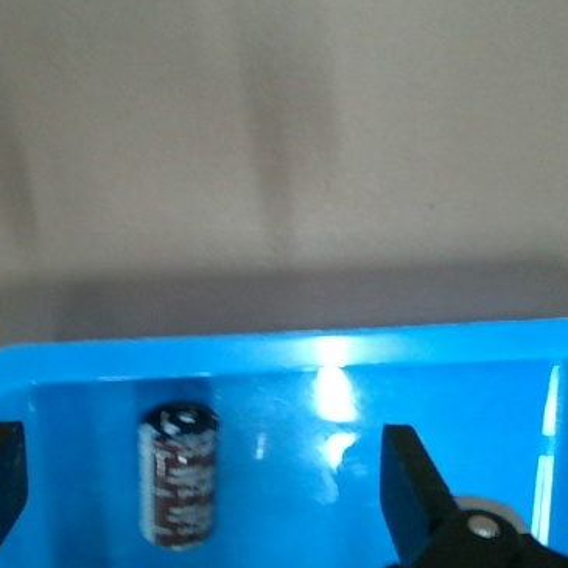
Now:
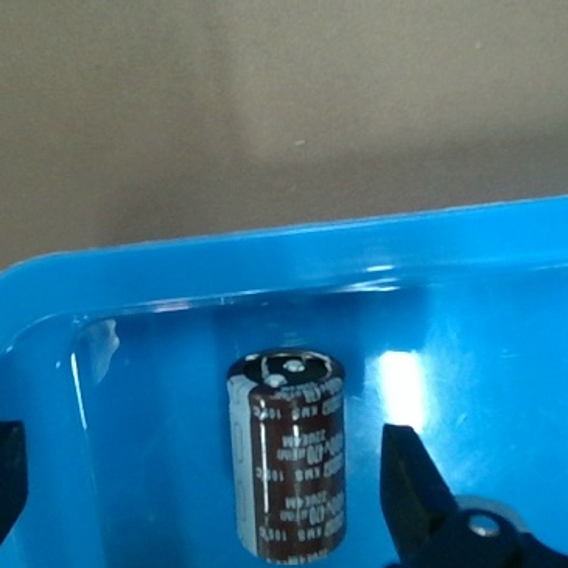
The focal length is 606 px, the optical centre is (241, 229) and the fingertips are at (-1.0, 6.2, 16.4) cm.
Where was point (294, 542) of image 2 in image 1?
[177, 535]
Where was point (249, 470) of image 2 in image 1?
[149, 488]
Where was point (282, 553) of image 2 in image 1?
[168, 542]
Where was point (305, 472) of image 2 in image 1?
[186, 491]
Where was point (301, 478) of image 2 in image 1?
[182, 495]
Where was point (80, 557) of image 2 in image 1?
[29, 540]
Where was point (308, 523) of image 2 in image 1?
[186, 524]
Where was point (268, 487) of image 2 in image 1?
[160, 500]
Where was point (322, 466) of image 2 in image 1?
[198, 488]
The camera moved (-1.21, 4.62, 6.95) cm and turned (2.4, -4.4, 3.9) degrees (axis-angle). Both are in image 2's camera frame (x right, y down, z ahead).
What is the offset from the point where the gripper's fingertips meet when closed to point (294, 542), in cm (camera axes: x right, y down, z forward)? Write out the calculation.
In image 1: (177, 535)
Lens distortion: small
Corrected for the turn = (177, 535) rotated by (-2.4, 4.4, -3.9) degrees = (245, 568)
Disparity in x = 245 - 294 = -49 px
Pixels from centre = 245 - 241 = 4 px
Depth = (focal length · move right - pixels from centre · move ahead) / disparity = (606 · (-1.21) - 4 · 6.95) / (-49) = (-733.26 - 27.8) / (-49) = -761.06 / (-49) = 15.5 cm
Right of the camera = (x - centre x) · depth / focal length = (294 - 241) · 15.5 / 606 = 1.4 cm
Down from the camera = (y - centre y) · depth / focal length = (542 - 229) · 15.5 / 606 = 8.0 cm
Offset = (right, down, depth) - fingertips = (1.4, 8.0, 15.5) - (-1.0, 6.2, 16.4) = (2.4, 1.8, -0.9) cm
Between the fingers? no
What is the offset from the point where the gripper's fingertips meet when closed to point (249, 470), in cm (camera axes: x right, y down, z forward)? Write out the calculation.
In image 1: (149, 488)
Lens distortion: small
Corrected for the turn = (149, 488) rotated by (-2.4, 4.4, -3.9) degrees = (214, 521)
Disparity in y = 521 - 470 = 51 px
Pixels from centre = 521 - 229 = 292 px
Depth = (focal length · move down - pixels from centre · move ahead) / disparity = (606 · 4.62 - 292 · 6.95) / 51 = (2799.72 - 2029.4) / 51 = 770.32 / 51 = 15.1 cm
Right of the camera = (x - centre x) · depth / focal length = (249 - 241) · 15.1 / 606 = 0.2 cm
Down from the camera = (y - centre y) · depth / focal length = (470 - 229) · 15.1 / 606 = 6.0 cm
Offset = (right, down, depth) - fingertips = (0.2, 6.0, 15.1) - (-1.0, 6.2, 16.4) = (1.2, -0.2, -1.3) cm
Between the fingers? yes
